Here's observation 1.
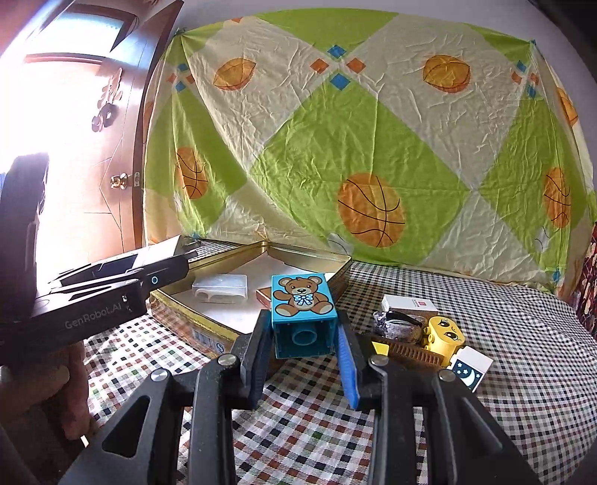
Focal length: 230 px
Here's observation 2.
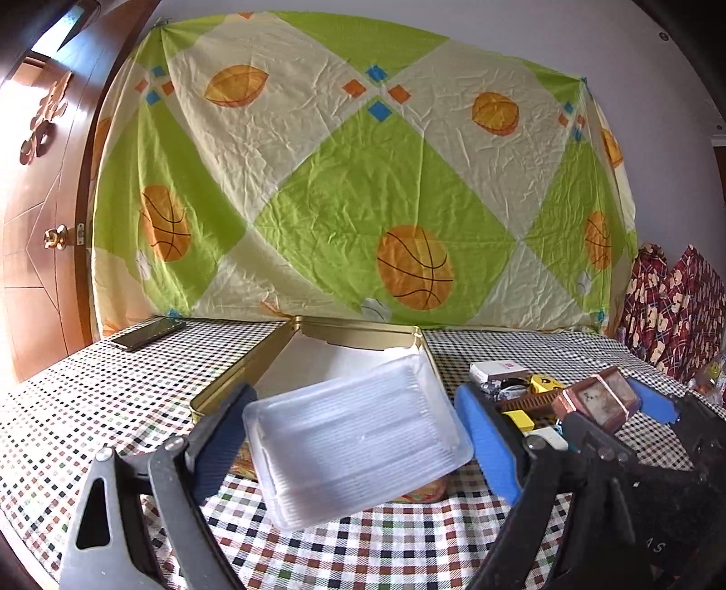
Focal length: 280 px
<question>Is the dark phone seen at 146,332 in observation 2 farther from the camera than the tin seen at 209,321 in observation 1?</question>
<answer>yes</answer>
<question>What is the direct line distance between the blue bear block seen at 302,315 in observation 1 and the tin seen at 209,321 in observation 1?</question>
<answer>approx. 11.4 centimetres</answer>
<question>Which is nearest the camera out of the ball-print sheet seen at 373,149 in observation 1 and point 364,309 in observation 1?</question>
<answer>point 364,309 in observation 1</answer>
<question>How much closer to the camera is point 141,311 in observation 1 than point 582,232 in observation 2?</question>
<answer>41.1 centimetres</answer>
